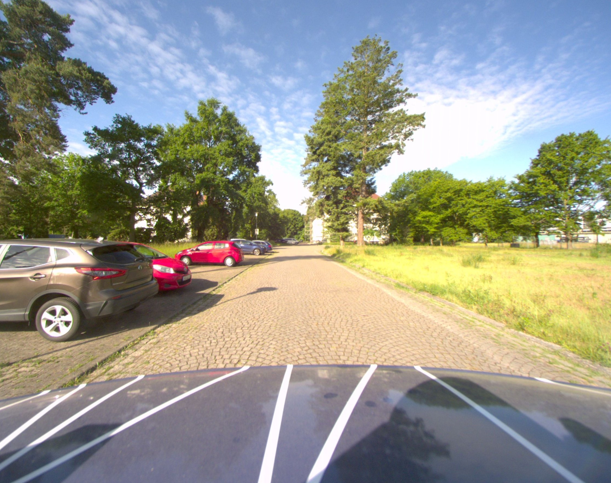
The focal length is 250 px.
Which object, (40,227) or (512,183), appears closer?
(512,183)

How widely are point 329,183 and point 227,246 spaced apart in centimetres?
2222

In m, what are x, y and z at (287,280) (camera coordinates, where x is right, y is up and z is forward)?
(-0.75, -1.56, 9.83)

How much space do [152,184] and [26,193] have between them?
61.9 ft

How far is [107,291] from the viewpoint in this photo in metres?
3.84

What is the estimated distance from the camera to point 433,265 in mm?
13648

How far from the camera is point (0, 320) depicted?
11.0 ft

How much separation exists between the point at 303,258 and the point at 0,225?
23.3 meters

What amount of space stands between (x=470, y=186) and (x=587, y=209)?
1283 centimetres

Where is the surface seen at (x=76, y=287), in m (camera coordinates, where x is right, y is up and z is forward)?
(-3.47, -0.69, 3.54)

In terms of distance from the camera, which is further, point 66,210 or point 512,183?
point 66,210

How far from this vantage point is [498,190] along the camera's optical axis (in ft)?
116

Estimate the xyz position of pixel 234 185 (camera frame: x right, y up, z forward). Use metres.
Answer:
(-13.37, 10.53, 45.72)

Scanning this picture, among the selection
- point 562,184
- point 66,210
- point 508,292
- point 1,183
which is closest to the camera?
point 508,292

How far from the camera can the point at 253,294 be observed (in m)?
7.31

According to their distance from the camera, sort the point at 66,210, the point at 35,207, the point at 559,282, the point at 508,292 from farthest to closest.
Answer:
the point at 66,210, the point at 35,207, the point at 559,282, the point at 508,292

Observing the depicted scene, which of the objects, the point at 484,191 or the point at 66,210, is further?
the point at 66,210

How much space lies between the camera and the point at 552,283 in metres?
9.43

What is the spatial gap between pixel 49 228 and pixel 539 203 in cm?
7175

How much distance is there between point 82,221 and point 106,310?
176ft

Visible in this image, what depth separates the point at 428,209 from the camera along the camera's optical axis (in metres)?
44.1

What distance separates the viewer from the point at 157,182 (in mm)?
37254

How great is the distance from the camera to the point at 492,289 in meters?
7.63
